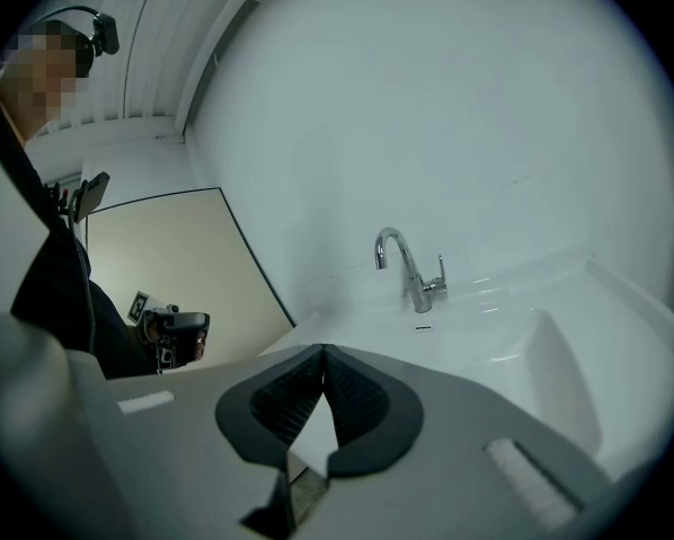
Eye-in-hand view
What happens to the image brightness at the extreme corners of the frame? It darkens to black
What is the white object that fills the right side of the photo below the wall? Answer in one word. Sink
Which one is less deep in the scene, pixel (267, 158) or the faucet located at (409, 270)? faucet located at (409, 270)
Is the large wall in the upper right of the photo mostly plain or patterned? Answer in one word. Plain
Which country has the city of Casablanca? Casablanca is in Morocco.
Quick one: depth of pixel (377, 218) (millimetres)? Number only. 543
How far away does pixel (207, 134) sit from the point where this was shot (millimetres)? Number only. 953
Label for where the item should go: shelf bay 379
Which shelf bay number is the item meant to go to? Shelf bay 379
